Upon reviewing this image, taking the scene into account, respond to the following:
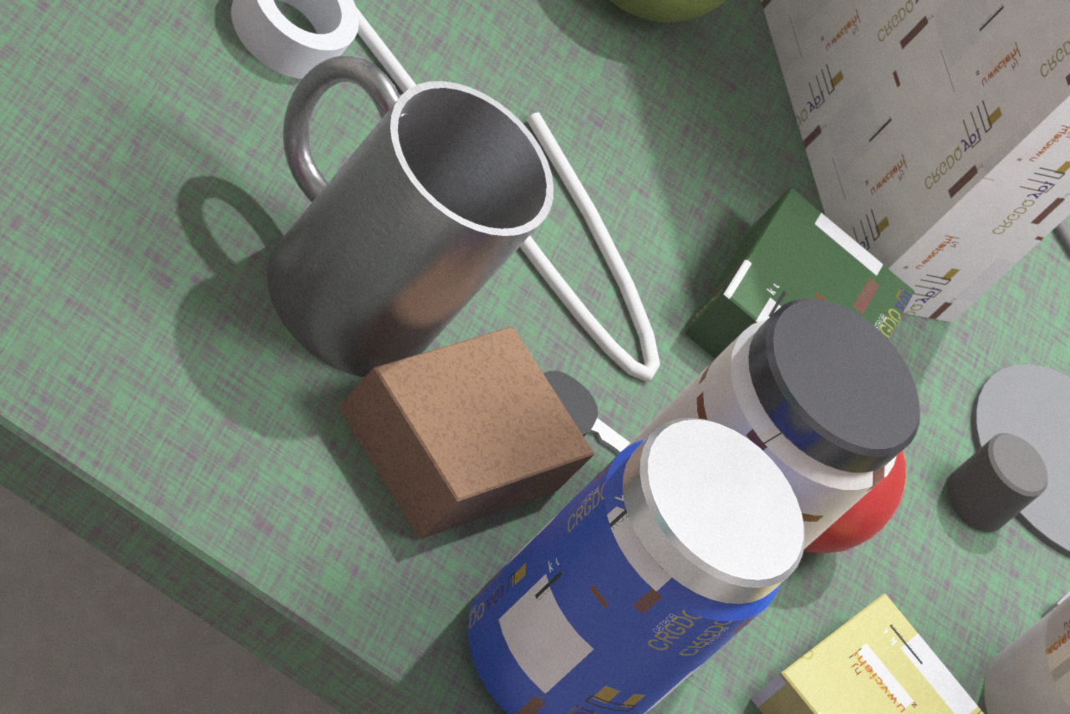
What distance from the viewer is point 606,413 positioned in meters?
1.385

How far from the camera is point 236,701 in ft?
6.588

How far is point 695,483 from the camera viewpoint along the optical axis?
1208 millimetres

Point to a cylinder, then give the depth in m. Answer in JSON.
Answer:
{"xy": [997, 482], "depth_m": 1.446}

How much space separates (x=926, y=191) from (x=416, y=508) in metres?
0.303

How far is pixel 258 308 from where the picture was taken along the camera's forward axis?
131.5 centimetres

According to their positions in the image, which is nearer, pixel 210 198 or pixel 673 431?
pixel 673 431

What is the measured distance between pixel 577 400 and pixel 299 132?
0.154m

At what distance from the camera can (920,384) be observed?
1.500 m

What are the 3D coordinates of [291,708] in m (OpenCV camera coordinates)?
(-0.140, 0.202, 2.026)

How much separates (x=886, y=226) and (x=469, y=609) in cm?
30.6

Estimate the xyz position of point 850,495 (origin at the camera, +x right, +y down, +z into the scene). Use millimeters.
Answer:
(114, 50, 1272)

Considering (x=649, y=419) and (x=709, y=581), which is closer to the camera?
(x=709, y=581)

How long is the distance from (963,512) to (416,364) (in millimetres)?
280

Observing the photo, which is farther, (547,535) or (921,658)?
(921,658)

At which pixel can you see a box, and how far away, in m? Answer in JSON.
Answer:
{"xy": [465, 430], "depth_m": 1.295}

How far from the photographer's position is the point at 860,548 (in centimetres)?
142.1

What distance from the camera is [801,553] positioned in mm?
1219

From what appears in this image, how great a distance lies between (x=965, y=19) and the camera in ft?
4.813
